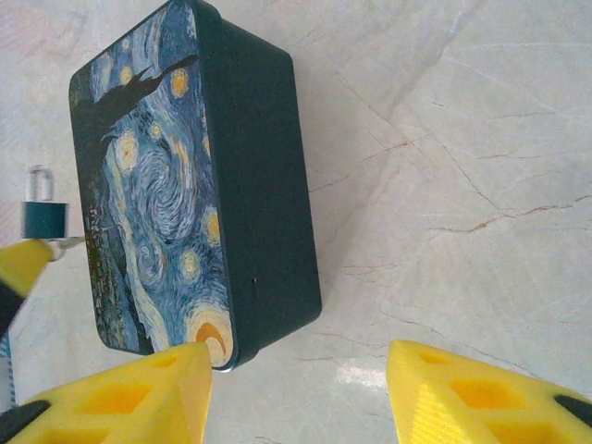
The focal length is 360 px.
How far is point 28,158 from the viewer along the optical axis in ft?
1.53

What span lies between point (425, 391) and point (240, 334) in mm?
107

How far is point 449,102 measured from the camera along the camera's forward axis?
171mm

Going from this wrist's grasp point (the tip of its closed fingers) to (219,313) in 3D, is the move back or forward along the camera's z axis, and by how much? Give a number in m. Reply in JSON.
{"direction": "forward", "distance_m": 0.070}

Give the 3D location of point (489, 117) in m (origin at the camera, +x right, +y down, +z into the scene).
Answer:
(0.089, -0.047, 0.162)

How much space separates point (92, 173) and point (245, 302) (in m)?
0.13

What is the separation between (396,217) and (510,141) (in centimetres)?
6.2

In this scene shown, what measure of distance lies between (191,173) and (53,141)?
1.145 ft

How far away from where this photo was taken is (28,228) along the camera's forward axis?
234mm

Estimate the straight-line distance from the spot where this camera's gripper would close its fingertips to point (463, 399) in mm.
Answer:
39

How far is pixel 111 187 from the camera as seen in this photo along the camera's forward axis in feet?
0.68

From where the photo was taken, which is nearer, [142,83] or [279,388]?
[142,83]

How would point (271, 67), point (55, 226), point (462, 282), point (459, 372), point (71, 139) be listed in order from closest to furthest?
point (459, 372)
point (462, 282)
point (271, 67)
point (55, 226)
point (71, 139)

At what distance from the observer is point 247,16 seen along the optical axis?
23.8 cm

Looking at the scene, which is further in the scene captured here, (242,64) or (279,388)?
(279,388)

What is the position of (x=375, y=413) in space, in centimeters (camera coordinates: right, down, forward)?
(4.7, 10.8, 20.5)

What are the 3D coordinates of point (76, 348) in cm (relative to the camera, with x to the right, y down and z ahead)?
(-25.2, 14.6, 42.1)

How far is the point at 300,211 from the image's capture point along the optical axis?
209 mm

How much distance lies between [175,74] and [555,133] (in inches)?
6.58

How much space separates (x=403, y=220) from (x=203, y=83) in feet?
0.38

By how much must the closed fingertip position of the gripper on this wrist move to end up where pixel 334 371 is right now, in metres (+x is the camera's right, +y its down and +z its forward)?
(0.024, 0.054, 0.126)

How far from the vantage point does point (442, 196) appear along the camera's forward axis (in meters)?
0.18

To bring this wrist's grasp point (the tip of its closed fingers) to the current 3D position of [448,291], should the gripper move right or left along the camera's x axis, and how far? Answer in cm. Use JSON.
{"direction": "right", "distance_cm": 7.5}

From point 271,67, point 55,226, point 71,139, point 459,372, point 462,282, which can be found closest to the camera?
point 459,372

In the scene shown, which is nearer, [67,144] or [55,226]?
[55,226]

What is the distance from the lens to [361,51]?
0.638ft

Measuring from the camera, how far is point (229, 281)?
15.9 centimetres
